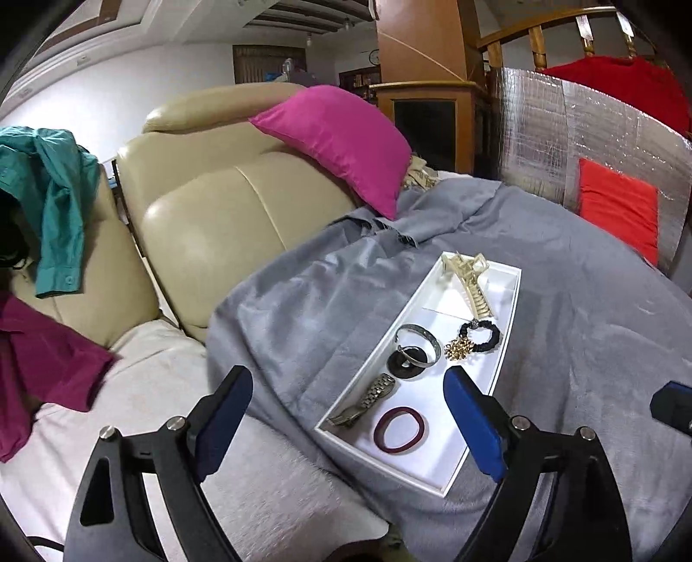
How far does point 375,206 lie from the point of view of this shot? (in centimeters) 56.6
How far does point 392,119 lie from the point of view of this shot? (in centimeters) 93.1
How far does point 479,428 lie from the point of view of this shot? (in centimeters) 7.3
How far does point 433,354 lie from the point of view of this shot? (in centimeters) 31.2
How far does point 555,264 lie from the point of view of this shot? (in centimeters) 45.1
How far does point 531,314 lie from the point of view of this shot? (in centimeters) 33.5
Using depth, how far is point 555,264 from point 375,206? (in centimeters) 43.6
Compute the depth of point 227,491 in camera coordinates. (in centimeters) 19.9
